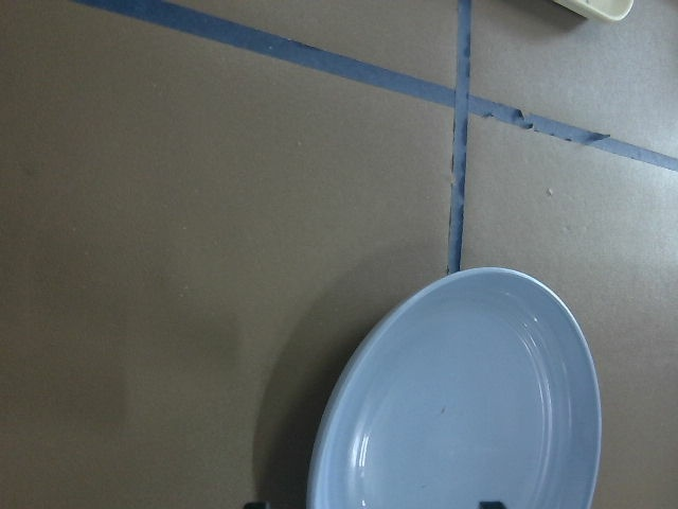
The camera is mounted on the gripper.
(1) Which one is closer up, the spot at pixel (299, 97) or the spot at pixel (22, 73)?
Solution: The spot at pixel (22, 73)
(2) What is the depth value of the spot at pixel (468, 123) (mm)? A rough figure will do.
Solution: Approx. 270 millimeters
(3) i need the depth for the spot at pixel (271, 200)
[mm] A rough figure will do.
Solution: Approx. 210 millimeters
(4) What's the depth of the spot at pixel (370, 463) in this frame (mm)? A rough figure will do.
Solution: Approx. 231 millimeters
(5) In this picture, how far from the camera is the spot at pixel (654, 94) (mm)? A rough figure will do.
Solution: Approx. 372 millimeters
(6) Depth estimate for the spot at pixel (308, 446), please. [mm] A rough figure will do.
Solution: Approx. 220 millimeters
